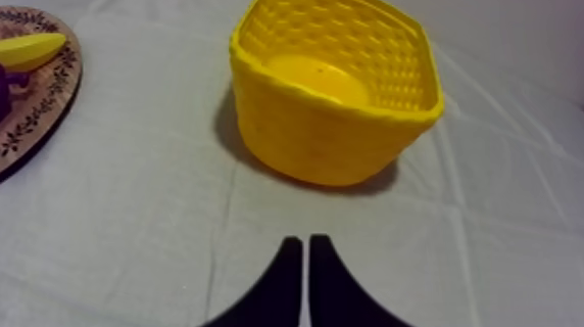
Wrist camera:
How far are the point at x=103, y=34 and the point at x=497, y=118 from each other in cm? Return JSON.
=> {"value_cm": 53.6}
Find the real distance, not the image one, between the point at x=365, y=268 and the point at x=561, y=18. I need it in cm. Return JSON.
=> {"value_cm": 60.9}
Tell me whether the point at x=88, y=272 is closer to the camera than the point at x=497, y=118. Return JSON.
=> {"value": true}
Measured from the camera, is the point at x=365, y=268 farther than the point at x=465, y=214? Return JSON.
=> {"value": false}
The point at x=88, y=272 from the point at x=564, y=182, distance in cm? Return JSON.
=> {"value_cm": 57.6}
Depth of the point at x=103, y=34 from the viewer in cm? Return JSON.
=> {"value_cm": 40.6}
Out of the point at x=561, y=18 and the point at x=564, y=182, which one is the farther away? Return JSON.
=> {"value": "point at x=561, y=18"}
